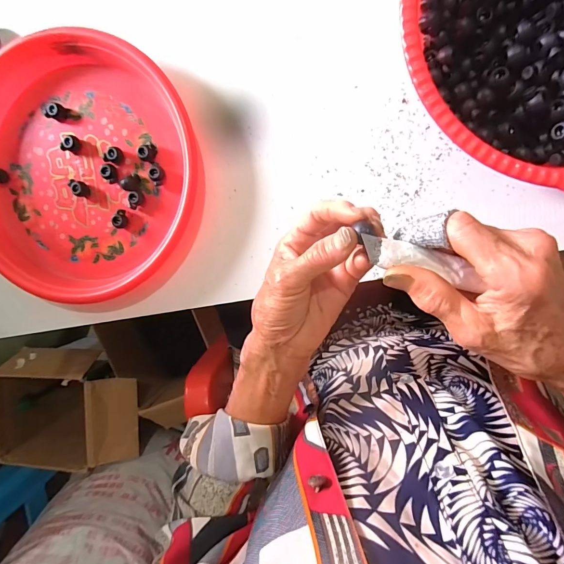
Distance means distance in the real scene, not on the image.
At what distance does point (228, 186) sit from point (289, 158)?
6.6 cm

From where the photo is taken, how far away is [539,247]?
19.2 centimetres

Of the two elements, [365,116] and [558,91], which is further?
[365,116]

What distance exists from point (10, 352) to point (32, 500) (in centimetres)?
36.4

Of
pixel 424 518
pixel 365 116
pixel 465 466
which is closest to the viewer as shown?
pixel 424 518

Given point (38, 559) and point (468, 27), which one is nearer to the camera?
point (468, 27)

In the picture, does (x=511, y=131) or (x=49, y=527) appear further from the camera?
(x=49, y=527)

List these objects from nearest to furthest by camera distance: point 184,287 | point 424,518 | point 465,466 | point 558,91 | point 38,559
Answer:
point 424,518
point 465,466
point 558,91
point 184,287
point 38,559

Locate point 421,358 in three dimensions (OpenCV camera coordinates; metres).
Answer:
(0.129, 0.071, 0.336)

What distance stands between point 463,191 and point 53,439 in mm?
956

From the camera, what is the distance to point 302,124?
0.336 metres

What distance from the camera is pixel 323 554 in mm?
196

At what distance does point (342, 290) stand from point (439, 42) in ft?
0.665

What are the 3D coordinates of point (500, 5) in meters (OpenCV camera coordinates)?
(0.160, -0.203, 0.261)

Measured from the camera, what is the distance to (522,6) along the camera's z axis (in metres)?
0.258

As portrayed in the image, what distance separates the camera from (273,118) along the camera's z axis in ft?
1.109

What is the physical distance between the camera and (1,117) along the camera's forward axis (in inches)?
13.98

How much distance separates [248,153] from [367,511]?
0.993ft

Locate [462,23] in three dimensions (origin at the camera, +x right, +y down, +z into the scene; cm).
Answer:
(13.1, -18.8, 25.9)

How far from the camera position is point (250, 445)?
0.295 meters

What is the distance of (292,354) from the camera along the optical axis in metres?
0.279

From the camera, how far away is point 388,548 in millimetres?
189

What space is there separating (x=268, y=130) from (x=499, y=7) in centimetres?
19.7
